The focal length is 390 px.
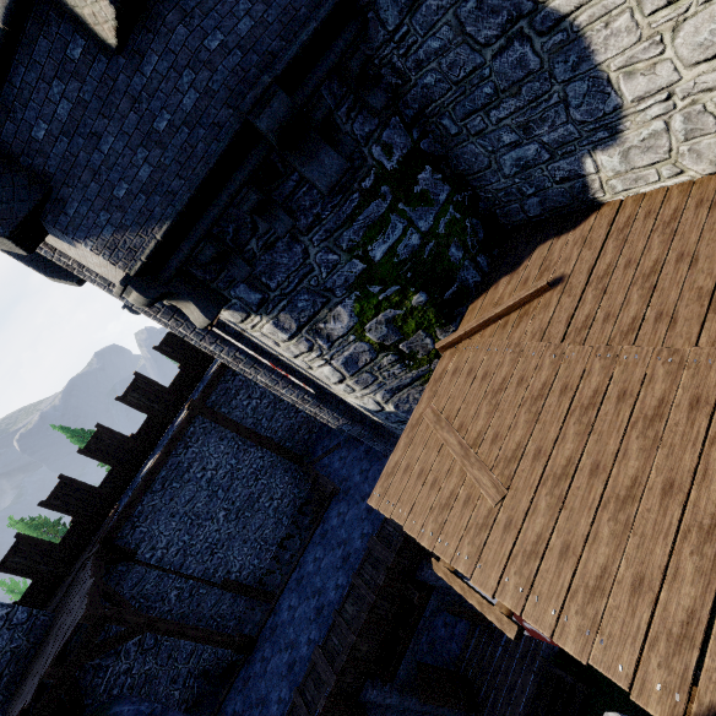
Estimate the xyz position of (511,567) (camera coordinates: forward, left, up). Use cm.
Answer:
(403, -157, -213)

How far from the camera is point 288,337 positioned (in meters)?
7.29

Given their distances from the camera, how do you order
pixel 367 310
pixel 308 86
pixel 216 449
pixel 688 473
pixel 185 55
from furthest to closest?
pixel 216 449 > pixel 367 310 > pixel 308 86 > pixel 185 55 > pixel 688 473

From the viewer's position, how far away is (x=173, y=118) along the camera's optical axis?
456 cm

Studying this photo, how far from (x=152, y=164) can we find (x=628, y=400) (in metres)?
6.14

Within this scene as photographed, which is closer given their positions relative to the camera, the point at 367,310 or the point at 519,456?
the point at 519,456

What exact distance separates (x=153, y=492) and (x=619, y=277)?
1479cm

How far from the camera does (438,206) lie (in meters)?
6.52

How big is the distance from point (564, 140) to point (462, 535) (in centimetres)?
537

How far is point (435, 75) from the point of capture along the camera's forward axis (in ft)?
17.7

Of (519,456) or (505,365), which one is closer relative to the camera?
(519,456)

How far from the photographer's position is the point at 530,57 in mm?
4575

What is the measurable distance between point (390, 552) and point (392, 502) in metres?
5.52

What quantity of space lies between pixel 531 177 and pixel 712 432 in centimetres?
444

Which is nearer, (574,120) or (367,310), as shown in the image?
(574,120)

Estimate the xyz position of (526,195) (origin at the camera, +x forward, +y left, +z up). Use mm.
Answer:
(6444, -2834, 2725)

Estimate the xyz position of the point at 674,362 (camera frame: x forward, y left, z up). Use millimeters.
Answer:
(3883, -3197, -43)

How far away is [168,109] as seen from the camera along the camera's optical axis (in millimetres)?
4495

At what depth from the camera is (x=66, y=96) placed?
4413 mm

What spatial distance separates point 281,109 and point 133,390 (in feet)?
41.5

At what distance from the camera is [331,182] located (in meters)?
5.17

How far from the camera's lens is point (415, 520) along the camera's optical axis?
17.3 feet

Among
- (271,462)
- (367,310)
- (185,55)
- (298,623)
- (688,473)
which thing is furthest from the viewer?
(271,462)
